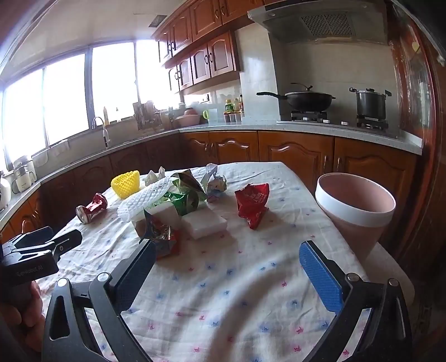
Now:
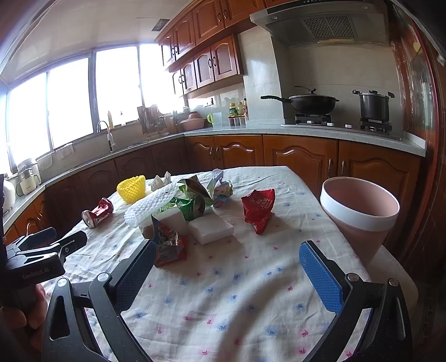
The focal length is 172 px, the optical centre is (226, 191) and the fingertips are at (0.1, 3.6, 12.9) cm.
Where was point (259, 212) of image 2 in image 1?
[253, 207]
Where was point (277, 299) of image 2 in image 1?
[271, 295]
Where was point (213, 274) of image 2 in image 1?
[206, 269]
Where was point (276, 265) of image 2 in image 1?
[270, 260]
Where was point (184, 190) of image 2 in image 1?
[177, 185]
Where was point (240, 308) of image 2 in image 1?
[233, 304]
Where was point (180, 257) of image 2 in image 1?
[173, 252]
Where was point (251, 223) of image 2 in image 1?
[244, 217]
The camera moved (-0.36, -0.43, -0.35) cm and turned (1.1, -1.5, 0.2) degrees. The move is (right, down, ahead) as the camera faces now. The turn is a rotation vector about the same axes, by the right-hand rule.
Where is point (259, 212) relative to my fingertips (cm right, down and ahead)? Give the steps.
Same point in image 1: (253, 207)
Lens distortion: small
With the camera's turn undone = (253, 207) rotated by (-1.1, 1.5, -0.2) degrees = (258, 210)
Disparity in y = 210 - 212 = -2 px, too small to triangulate
Depth by eye ≈ 28.3 cm
Right of the camera ≈ 5.6 cm
Down from the camera ≈ 3.6 cm
From the fingertips = (right, down, depth) - fingertips = (5.6, 3.6, 28.3) - (0.1, 3.6, 12.9) = (5.5, 0.0, 15.4) cm
Would the fingertips close on that exact spot? no
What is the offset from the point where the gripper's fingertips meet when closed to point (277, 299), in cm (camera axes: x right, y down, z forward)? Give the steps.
Same point in image 1: (271, 295)
Lens distortion: too large to triangulate
Depth by eye ≈ 16.3 cm
Right of the camera ≈ 5.9 cm
Down from the camera ≈ 12.5 cm
From the fingertips = (right, down, depth) - fingertips = (5.9, 12.5, 16.3) - (0.1, 3.6, 12.9) = (5.8, 8.9, 3.4) cm
Would the fingertips close on that exact spot? no
